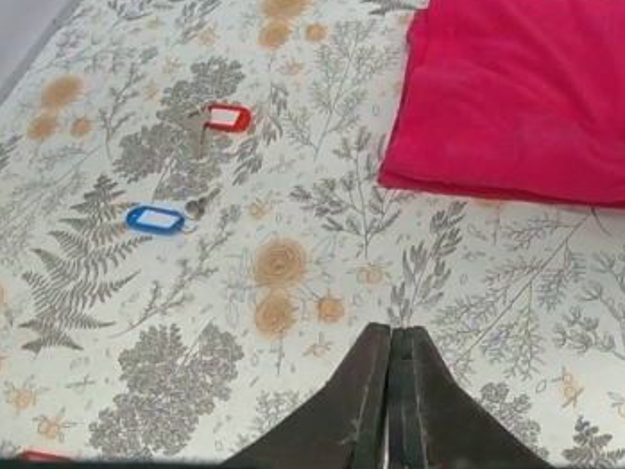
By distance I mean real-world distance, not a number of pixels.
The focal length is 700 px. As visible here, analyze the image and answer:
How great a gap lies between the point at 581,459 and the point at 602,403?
0.036 m

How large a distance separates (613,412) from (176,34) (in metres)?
0.509

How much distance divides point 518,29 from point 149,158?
0.316 m

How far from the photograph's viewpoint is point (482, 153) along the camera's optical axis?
1.590 feet

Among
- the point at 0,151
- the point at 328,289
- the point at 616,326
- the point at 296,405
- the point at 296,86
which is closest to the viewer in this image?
the point at 616,326

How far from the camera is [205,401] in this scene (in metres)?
0.464

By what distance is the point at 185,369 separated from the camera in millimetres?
482

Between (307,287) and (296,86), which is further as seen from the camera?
(296,86)

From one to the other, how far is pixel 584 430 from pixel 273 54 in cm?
41.1

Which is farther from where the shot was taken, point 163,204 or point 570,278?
point 163,204

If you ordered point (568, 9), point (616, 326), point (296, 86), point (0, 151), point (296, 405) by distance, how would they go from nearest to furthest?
point (616, 326)
point (296, 405)
point (568, 9)
point (296, 86)
point (0, 151)

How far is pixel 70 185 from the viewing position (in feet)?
1.984

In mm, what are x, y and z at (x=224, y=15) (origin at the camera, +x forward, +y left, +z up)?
(674, 80, 205)

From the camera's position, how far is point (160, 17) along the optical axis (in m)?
0.698

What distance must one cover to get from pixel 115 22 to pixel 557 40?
426mm

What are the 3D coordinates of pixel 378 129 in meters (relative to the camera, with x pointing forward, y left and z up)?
(0.548, -0.053, 0.082)

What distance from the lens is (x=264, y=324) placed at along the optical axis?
0.483 m

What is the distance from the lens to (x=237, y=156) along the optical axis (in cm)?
57.2

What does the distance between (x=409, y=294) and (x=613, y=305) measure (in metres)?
0.133

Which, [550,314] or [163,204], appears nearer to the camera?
[550,314]

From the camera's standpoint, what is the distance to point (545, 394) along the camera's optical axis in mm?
404

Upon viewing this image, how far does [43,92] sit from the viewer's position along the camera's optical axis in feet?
2.232

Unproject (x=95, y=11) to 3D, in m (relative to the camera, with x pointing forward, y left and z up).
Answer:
(0.728, 0.212, 0.221)
